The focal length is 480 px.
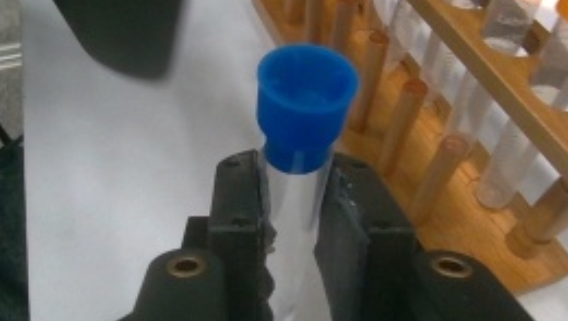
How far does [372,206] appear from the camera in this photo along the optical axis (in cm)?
8.0

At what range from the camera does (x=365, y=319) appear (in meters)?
0.08

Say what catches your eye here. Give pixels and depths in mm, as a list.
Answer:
- blue-capped tube (304, 140): 68 mm

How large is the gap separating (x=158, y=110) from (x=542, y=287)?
0.22 meters

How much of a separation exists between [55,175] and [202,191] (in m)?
0.08

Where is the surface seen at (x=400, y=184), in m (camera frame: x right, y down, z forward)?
(0.056, 0.012, 0.234)

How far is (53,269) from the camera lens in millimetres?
214

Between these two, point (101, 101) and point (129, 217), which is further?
point (101, 101)

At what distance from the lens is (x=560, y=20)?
0.16 meters

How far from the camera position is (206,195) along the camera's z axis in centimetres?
24.2

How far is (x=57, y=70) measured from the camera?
0.29 metres

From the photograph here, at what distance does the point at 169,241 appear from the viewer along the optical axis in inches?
8.89

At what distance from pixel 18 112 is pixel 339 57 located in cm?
119.4

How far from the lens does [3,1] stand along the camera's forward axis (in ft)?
4.28

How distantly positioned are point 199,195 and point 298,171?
0.17m

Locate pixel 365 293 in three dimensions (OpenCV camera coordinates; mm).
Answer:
(13, 21, 77)

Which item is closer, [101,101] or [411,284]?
[411,284]

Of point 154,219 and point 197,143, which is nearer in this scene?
point 154,219
